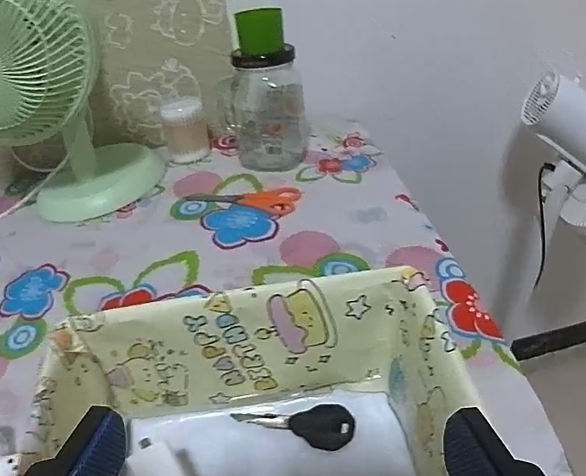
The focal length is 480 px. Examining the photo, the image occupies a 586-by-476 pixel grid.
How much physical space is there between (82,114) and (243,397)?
0.402 m

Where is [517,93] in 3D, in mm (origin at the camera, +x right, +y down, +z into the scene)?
(372, -248, 711)

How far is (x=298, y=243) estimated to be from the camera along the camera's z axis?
0.440 m

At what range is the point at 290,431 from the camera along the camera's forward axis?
26.9 centimetres

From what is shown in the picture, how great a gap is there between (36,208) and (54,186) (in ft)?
0.140

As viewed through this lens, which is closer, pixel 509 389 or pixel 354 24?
pixel 509 389

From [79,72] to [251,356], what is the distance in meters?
0.326

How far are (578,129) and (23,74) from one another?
662 millimetres

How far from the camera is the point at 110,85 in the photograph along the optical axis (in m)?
0.611

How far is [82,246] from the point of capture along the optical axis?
0.471 m

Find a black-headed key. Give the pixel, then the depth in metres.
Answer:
(322, 427), 0.263 metres

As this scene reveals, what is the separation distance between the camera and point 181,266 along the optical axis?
1.399ft

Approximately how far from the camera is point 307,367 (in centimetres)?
26.6

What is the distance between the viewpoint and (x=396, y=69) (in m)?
0.668

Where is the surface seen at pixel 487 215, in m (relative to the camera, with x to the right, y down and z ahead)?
(0.365, -0.047, 0.845)

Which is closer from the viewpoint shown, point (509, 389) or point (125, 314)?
point (125, 314)

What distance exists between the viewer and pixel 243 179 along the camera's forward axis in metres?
0.551

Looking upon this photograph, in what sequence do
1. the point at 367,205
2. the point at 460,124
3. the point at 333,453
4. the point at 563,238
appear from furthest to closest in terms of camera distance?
the point at 563,238, the point at 460,124, the point at 367,205, the point at 333,453
